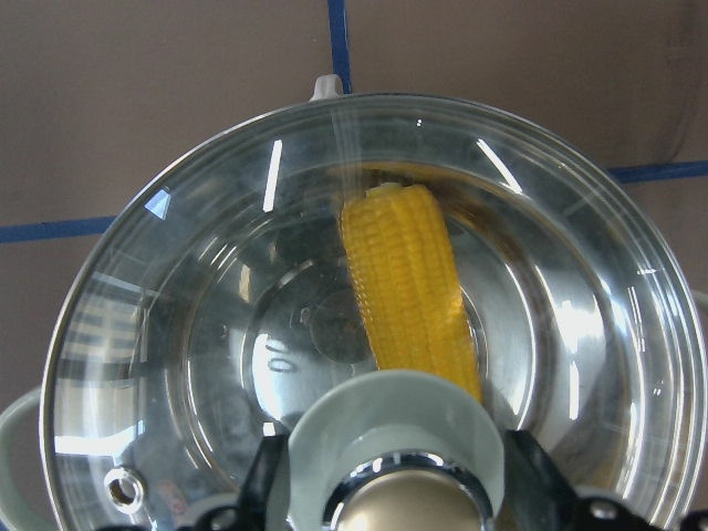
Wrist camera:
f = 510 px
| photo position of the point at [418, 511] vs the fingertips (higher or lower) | lower |
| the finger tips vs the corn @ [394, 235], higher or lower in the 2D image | lower |
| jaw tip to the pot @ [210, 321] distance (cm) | 12.0 |
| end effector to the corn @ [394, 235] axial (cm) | 6.6 |
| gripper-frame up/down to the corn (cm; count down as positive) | -6.6 |
